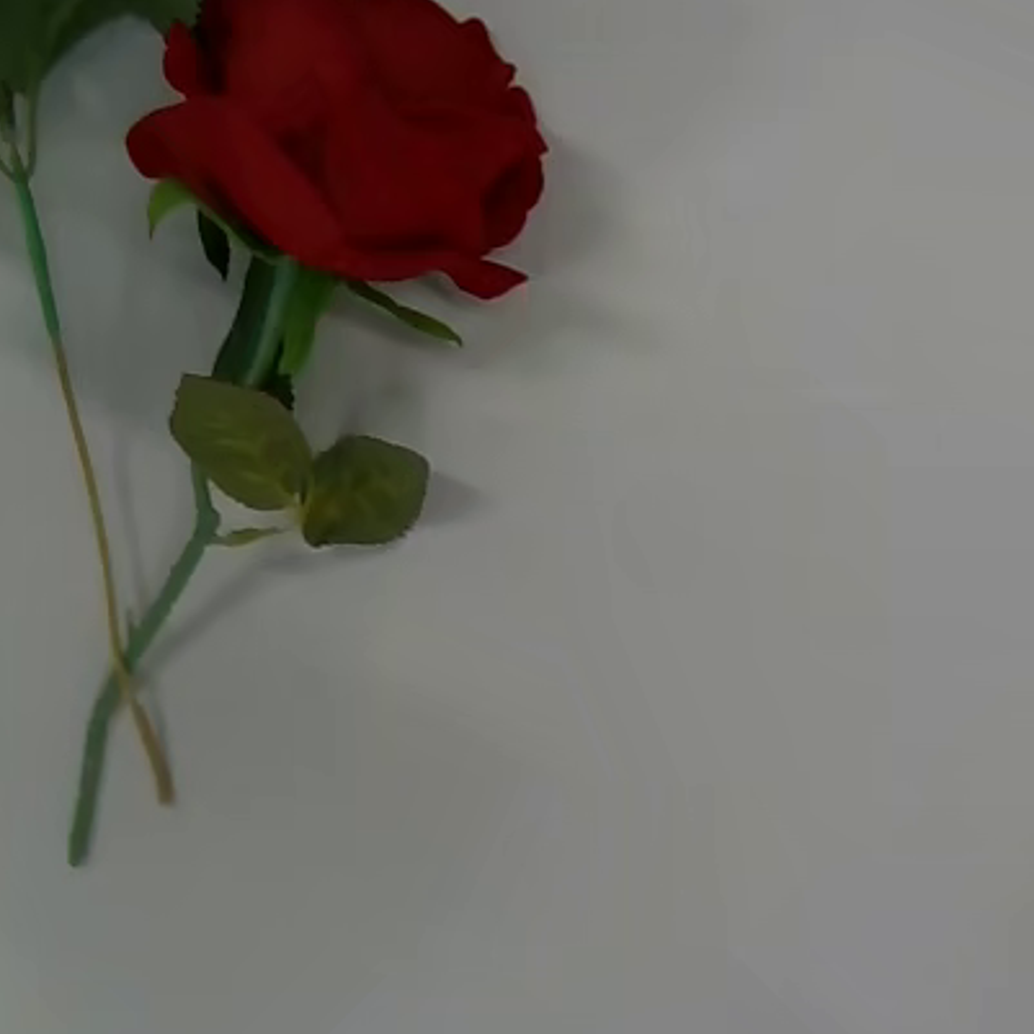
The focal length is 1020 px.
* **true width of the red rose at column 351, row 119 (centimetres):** 8.1
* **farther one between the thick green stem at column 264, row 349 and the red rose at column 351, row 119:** thick green stem
